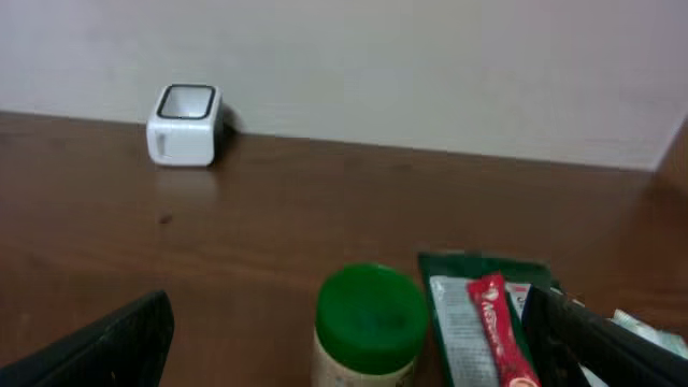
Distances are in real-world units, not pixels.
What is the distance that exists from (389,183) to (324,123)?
176 millimetres

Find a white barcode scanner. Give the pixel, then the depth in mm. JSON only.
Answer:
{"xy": [185, 125], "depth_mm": 467}

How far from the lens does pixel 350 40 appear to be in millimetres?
536

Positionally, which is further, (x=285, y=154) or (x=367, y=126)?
(x=367, y=126)

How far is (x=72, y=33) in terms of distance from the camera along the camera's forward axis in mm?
553

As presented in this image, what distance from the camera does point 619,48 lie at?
0.522 m

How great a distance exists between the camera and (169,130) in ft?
1.528

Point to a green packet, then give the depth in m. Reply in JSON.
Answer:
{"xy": [457, 290], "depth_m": 0.322}

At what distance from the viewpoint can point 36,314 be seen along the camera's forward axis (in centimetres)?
27.4

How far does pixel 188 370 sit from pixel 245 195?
237 millimetres

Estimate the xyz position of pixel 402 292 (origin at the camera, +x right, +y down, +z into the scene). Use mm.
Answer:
(38, 63, 216)

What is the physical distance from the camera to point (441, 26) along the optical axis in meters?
0.519

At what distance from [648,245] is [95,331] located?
56.2 cm

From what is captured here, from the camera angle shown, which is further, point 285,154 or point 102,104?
point 102,104

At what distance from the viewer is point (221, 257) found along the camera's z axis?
1.141 feet

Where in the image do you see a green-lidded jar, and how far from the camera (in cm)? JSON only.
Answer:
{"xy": [374, 312], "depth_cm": 20.2}

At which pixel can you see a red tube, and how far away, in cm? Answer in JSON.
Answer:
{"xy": [497, 329], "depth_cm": 27.3}

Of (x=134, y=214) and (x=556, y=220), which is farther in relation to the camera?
(x=556, y=220)

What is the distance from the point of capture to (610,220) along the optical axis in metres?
0.470

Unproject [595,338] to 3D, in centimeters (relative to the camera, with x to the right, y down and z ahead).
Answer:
(4.9, 2.8, 6.7)

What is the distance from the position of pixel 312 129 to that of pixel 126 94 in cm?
32.6
